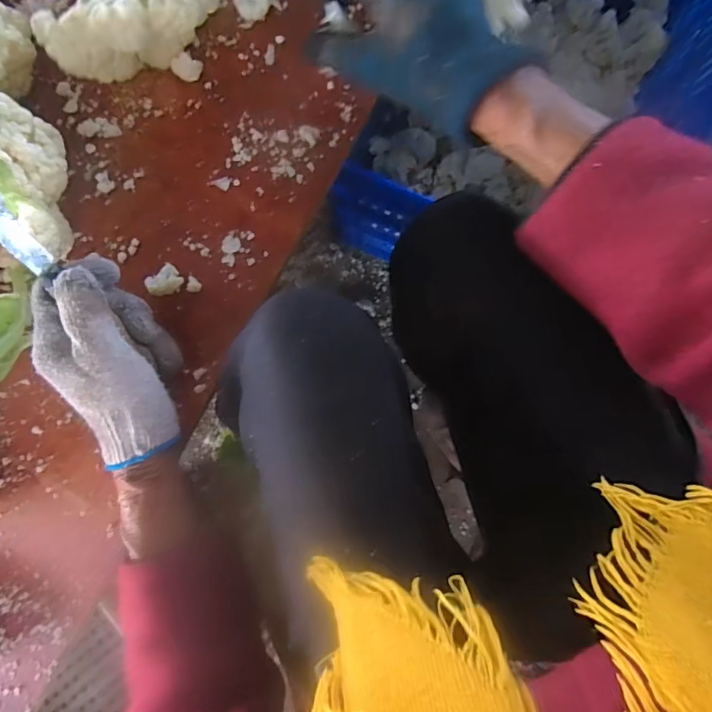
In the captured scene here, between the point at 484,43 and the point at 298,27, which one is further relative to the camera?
the point at 298,27

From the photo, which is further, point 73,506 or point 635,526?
point 73,506

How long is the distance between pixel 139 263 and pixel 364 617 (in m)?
0.300

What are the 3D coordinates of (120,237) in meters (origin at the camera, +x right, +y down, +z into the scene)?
(-0.187, -0.094, 0.364)

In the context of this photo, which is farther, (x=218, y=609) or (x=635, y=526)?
(x=218, y=609)

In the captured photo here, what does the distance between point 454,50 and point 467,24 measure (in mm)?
20

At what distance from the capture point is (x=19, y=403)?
36.3 cm

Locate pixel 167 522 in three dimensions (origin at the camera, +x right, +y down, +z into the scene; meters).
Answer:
(-0.128, 0.112, 0.317)

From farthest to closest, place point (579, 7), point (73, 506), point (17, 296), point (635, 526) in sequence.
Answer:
point (579, 7), point (73, 506), point (17, 296), point (635, 526)

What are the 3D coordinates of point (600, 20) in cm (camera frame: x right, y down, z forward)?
(30.8, -43.2, 65.7)

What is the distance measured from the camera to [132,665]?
0.292 metres

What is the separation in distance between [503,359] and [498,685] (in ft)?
0.803

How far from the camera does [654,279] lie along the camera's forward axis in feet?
0.951

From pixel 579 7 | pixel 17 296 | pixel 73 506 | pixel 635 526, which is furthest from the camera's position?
pixel 579 7

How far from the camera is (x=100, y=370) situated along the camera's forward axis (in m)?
0.279

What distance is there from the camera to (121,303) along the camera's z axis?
311mm

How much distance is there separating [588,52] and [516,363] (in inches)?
21.31

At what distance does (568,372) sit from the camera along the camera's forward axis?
0.353 m

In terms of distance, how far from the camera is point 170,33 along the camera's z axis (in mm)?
336

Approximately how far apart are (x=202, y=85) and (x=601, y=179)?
294 mm

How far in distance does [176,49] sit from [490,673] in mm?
426

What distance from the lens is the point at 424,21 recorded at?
29.5 cm

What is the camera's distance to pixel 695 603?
201 mm
